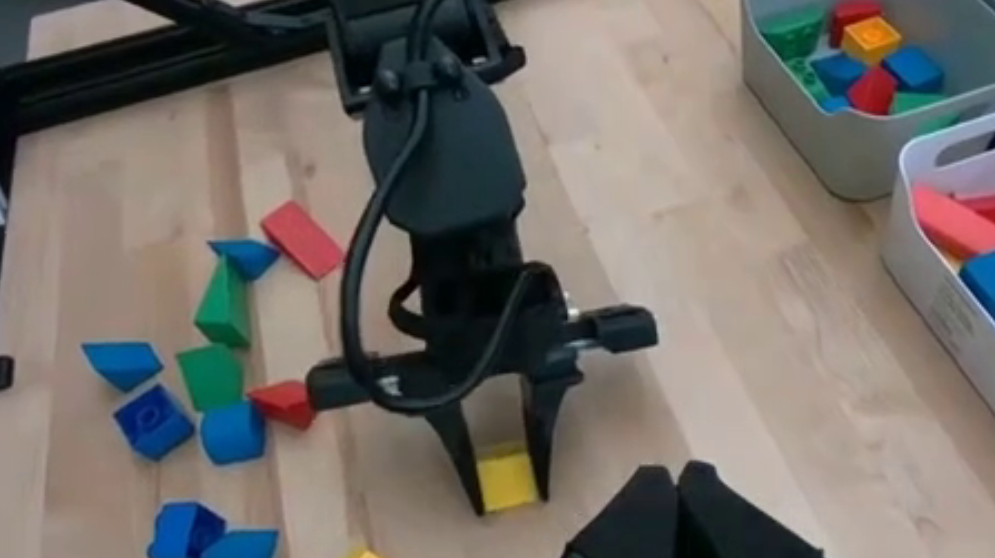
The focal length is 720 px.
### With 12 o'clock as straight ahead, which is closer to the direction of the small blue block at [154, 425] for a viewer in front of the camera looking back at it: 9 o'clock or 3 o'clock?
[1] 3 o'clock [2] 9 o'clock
1

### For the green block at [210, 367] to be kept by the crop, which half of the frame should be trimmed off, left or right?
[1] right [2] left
1

